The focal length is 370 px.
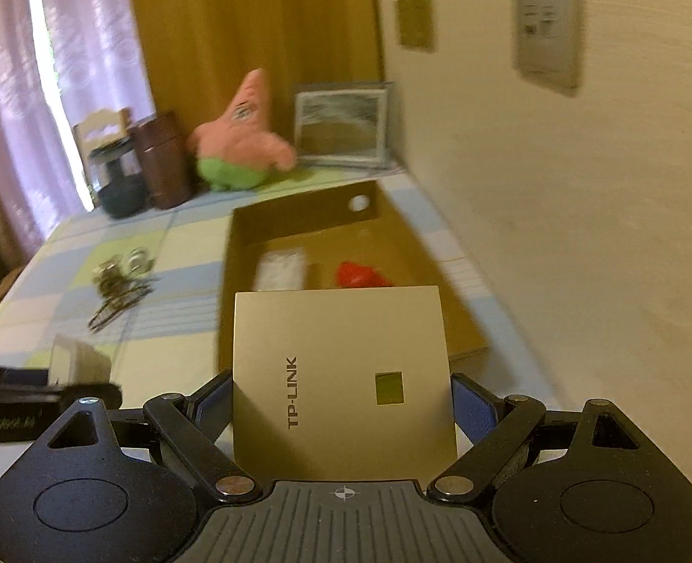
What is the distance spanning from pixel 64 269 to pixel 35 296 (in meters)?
0.081

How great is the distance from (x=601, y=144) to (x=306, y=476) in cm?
25.9

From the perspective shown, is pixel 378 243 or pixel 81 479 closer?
pixel 81 479

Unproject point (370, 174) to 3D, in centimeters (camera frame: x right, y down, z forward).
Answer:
(4.7, -20.4, 69.8)

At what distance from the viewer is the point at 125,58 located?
1.203 m

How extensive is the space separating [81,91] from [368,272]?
170.9 cm

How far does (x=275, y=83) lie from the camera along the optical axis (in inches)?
27.35

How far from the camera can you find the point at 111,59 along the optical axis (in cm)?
116.9

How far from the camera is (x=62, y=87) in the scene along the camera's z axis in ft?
3.853

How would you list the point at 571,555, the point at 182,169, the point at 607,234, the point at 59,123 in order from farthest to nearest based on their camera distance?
the point at 59,123 → the point at 182,169 → the point at 607,234 → the point at 571,555

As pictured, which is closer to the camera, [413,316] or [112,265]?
[413,316]

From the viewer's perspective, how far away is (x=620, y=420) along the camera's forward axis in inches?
2.65

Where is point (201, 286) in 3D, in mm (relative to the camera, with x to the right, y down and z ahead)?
(-197, 6, 487)

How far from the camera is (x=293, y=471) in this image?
0.373 feet

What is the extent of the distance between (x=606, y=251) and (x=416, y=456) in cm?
20.4

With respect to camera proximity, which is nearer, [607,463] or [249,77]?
[607,463]

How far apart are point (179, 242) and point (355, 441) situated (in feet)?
1.862

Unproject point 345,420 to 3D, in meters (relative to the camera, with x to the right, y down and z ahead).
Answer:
(0.000, 0.047, 0.122)

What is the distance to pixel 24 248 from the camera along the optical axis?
5.219ft

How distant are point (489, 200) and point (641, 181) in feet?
0.746

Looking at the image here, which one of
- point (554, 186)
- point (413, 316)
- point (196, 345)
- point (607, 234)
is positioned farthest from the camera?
point (196, 345)

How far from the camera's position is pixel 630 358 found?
0.651 ft

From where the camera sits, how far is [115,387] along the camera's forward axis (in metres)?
0.184
